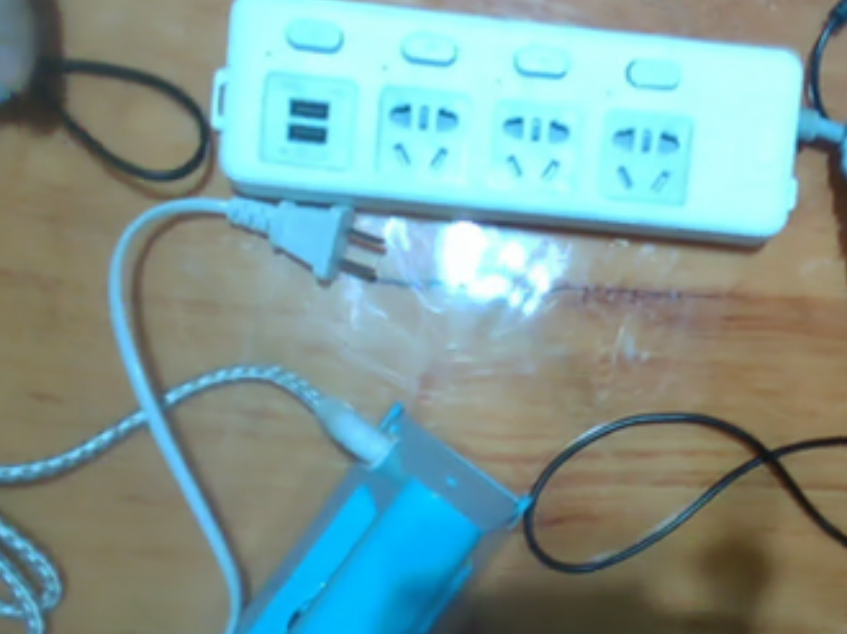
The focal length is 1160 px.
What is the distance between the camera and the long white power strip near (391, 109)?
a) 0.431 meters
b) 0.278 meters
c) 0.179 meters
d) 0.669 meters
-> a
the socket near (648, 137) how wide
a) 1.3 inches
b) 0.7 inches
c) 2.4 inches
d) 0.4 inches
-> a
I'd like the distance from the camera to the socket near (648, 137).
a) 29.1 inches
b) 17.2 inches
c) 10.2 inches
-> b
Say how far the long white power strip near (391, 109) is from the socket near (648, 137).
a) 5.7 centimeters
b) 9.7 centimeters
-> b
